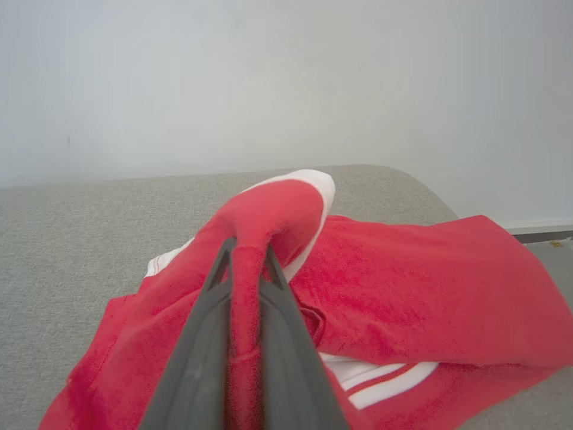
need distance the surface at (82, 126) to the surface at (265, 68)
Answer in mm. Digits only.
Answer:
311
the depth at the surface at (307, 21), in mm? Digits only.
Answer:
405
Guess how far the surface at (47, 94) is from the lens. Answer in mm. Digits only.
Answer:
402
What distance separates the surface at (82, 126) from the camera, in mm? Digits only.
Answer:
443
